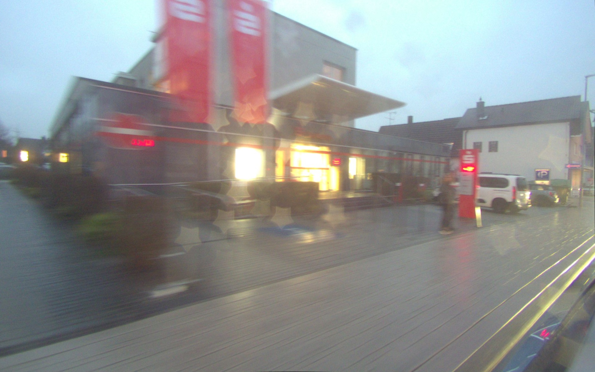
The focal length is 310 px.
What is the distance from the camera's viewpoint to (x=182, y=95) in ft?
12.4

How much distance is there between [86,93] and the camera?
492 centimetres

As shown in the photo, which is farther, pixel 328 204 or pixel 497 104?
pixel 497 104

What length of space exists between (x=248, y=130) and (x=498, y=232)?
31.7ft

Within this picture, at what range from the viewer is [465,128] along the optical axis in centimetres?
2966

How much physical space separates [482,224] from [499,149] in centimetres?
2212

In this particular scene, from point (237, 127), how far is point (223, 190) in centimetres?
443

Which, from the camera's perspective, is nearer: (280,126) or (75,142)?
(75,142)

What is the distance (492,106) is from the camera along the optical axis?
31197 mm

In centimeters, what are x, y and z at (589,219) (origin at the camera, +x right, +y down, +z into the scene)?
(1222, 148, 1270)

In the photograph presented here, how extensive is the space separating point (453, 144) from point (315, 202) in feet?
81.9

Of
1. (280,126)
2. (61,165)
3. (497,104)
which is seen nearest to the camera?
(280,126)

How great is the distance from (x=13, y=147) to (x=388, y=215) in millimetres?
75315

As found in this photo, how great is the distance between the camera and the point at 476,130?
2904 cm

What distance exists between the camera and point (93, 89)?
487 centimetres

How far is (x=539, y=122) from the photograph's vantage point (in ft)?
84.6

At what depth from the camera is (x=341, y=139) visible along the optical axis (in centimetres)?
1724

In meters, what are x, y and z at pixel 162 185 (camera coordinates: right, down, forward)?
(-4.68, 0.09, 11.01)

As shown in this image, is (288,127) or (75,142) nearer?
(75,142)

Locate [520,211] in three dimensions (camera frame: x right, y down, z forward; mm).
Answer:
(11198, 1376, 15158)

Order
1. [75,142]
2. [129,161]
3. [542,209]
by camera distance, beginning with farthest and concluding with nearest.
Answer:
1. [542,209]
2. [129,161]
3. [75,142]

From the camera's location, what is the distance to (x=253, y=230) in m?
7.51

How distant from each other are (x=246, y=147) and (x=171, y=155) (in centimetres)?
329
